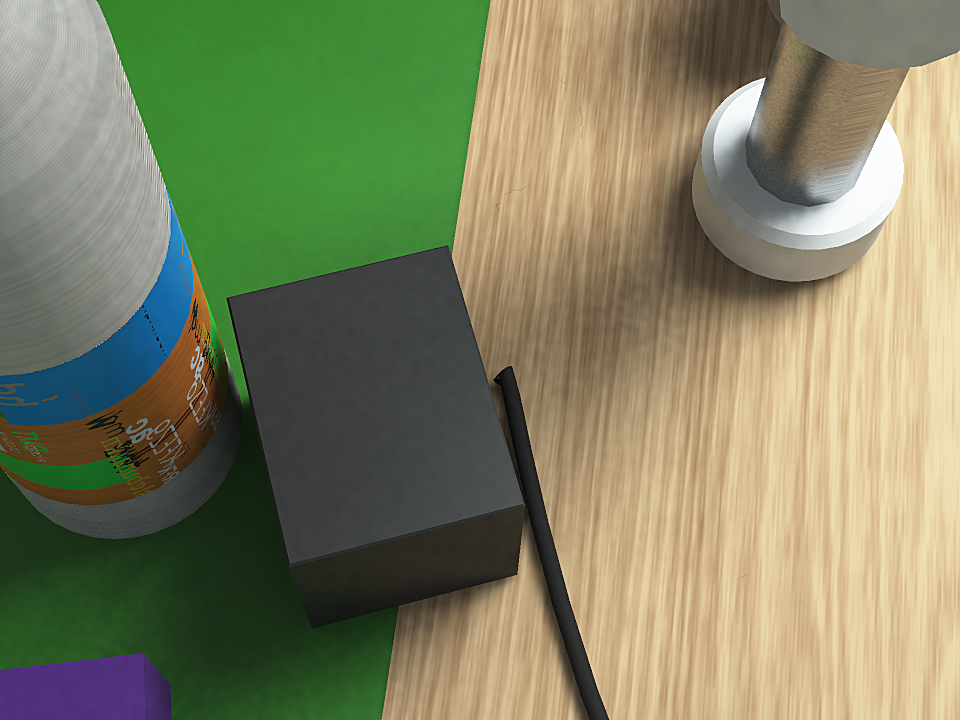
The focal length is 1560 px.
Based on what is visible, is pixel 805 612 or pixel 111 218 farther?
pixel 805 612

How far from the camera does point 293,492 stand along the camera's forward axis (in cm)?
48.7

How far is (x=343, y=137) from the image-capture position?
633mm

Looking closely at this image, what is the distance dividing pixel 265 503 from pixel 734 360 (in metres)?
0.185

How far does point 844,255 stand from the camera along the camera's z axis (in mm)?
591

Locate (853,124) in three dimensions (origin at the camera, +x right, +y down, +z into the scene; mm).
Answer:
(127, -80, 530)

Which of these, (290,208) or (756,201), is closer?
(756,201)

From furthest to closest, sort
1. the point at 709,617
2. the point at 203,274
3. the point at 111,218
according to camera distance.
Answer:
the point at 203,274, the point at 709,617, the point at 111,218

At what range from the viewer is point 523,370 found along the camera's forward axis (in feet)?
1.945

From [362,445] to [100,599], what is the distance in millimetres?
131

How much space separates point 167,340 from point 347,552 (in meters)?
0.085

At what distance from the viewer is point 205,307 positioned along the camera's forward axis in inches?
19.78

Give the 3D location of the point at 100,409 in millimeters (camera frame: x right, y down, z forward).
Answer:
(-112, 15, 460)

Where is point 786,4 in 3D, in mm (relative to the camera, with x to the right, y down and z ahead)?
(91, -105, 463)

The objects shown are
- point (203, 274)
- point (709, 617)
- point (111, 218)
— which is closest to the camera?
point (111, 218)

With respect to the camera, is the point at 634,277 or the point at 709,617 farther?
the point at 634,277

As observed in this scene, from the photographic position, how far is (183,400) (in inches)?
19.58

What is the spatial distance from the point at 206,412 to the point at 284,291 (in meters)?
0.049

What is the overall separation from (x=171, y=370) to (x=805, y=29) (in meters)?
0.218

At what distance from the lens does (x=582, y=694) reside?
1.773ft

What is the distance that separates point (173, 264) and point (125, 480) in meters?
0.099

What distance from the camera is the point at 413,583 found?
1.752ft

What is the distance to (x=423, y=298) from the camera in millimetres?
514
